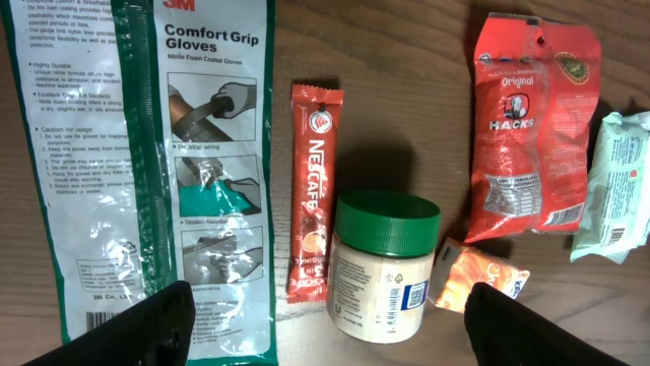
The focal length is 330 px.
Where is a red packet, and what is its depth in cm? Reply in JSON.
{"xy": [317, 102], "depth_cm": 21.0}
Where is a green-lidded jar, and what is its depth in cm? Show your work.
Location: (387, 224)
Opposite edges: (330, 259), (430, 273)
Apparent size = sqrt((430 - 330)^2 + (273 - 259)^2) = 101 px
Physical size: about 6.1 cm
Distance from the camera = focal length * physical size / apparent size = 330 * 6.1 / 101 = 19.9 cm
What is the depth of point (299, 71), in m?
0.212
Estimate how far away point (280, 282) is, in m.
0.245
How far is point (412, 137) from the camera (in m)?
0.241
